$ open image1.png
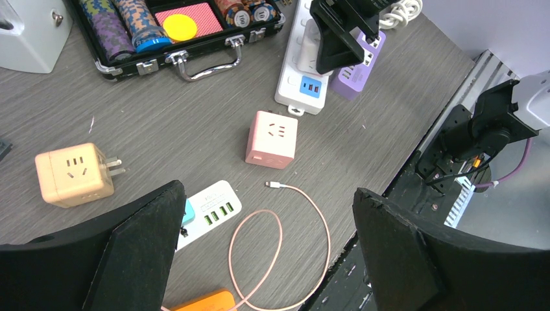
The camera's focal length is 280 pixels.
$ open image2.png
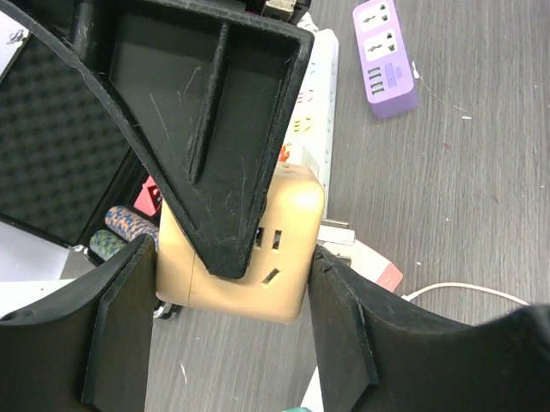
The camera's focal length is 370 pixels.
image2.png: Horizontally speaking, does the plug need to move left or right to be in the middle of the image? Left.
